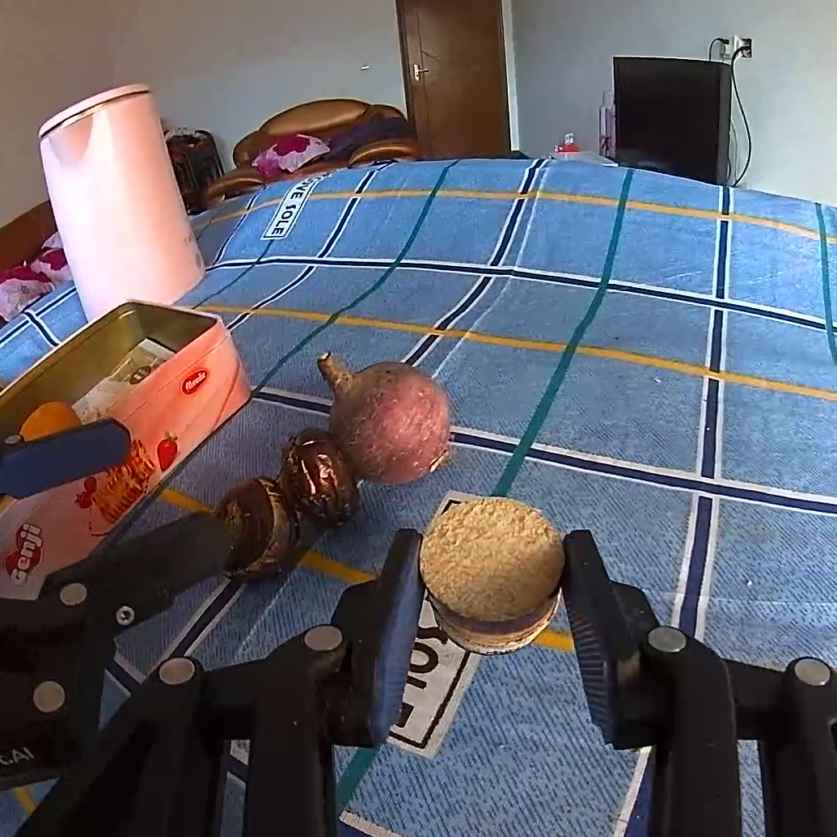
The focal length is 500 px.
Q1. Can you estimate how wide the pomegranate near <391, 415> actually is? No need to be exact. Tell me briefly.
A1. Approximately 5 centimeters.

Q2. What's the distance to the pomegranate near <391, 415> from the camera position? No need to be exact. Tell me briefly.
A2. Depth: 18 centimeters.

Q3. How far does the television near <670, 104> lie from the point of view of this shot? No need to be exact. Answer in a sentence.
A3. It's about 142 centimeters away.

